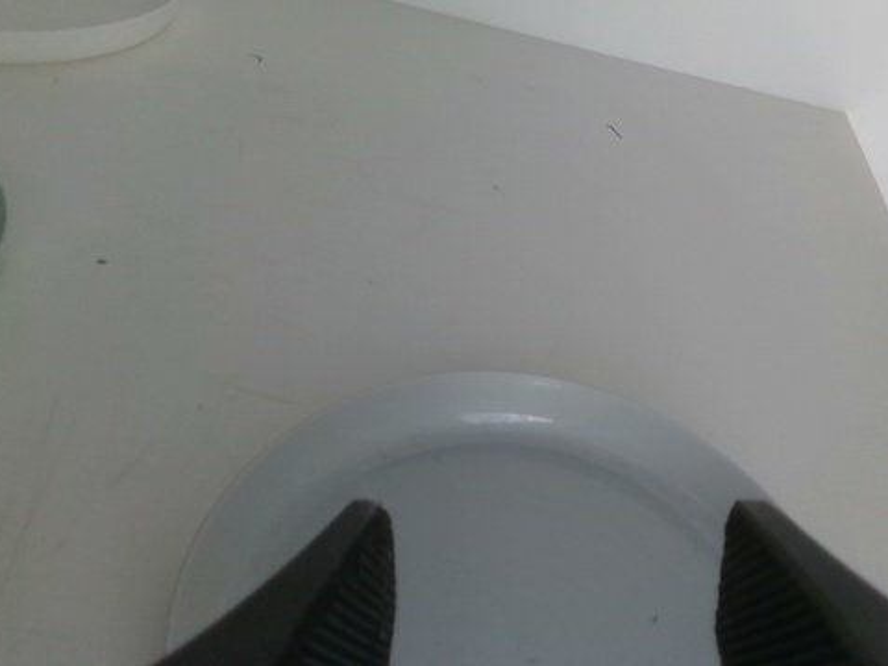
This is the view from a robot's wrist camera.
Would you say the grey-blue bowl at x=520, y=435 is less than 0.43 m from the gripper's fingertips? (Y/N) Y
